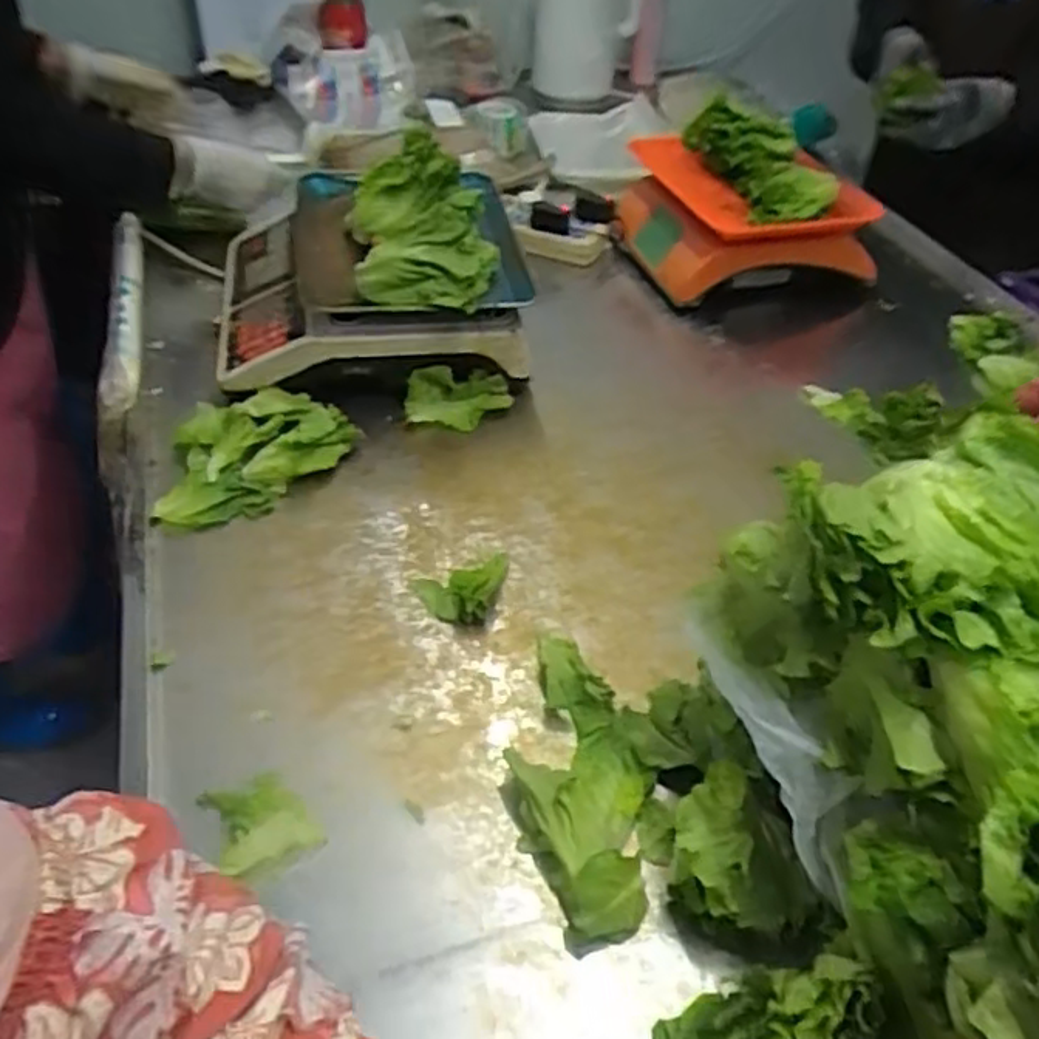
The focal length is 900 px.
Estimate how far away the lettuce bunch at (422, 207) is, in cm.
89.2
